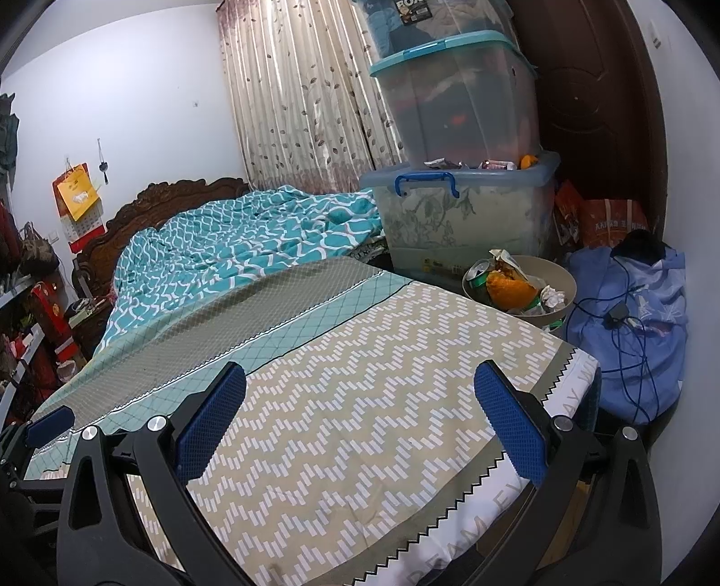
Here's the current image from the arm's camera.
Depth-wise, the spot at pixel (531, 414) or the green can at pixel (477, 273): which comes first?
Options: the green can at pixel (477, 273) | the spot at pixel (531, 414)
Answer:
the spot at pixel (531, 414)
How far does the camera sit from the beige trash bin at pixel (569, 288)?
Options: 107 millimetres | 388 millimetres | 204 millimetres
Answer:
388 millimetres
From where this photo was taken, how far away is the spot at pixel (445, 352)?
Options: 91 millimetres | 49 millimetres | 310 millimetres | 167 millimetres
Answer:
310 millimetres
